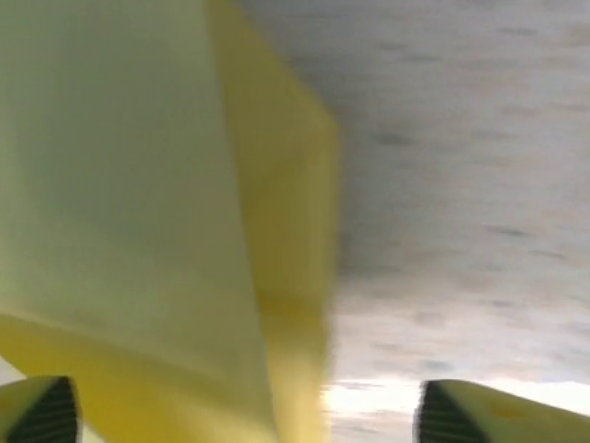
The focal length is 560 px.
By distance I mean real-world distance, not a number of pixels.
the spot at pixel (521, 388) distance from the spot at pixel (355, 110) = 7.6 cm.
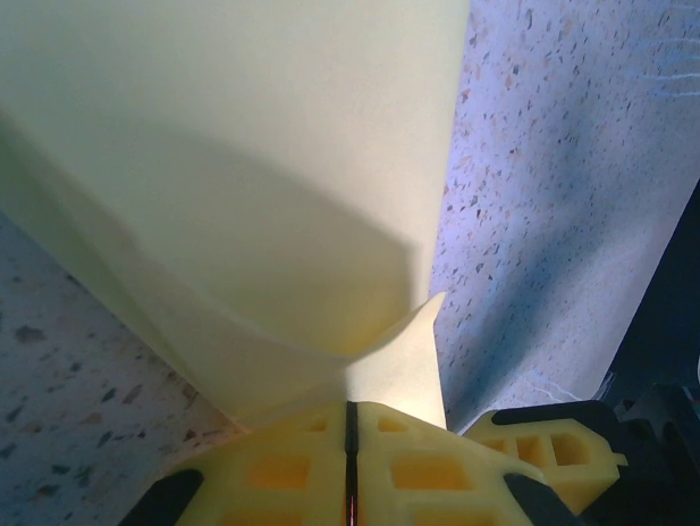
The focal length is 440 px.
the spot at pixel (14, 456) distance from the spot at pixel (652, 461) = 15.8 cm.
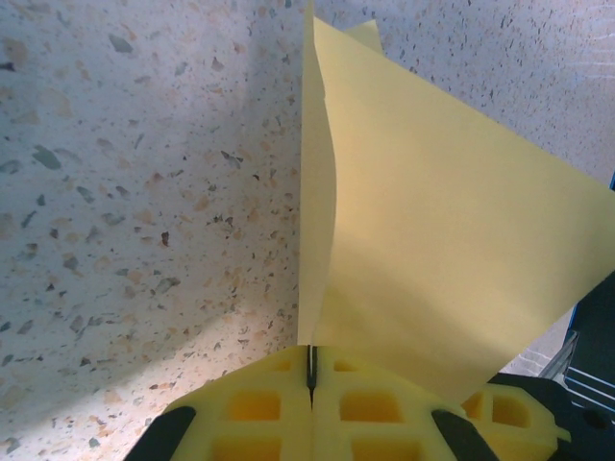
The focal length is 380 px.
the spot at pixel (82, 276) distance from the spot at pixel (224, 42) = 6.2 cm.
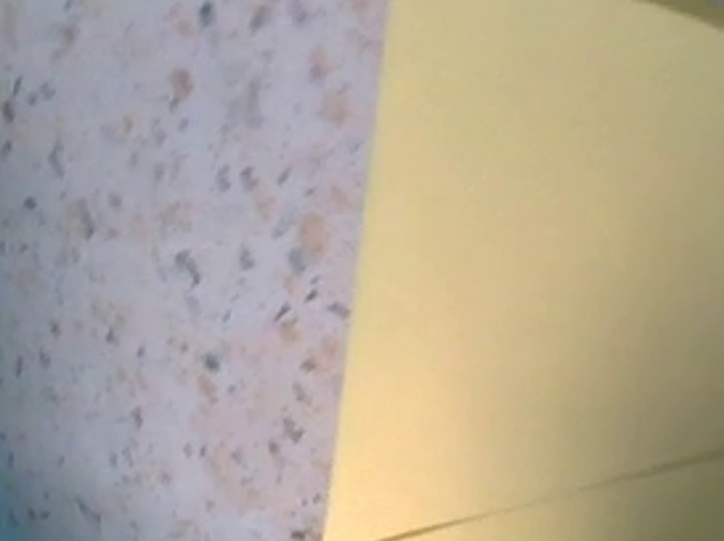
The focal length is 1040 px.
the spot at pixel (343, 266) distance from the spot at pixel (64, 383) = 6.5 cm.
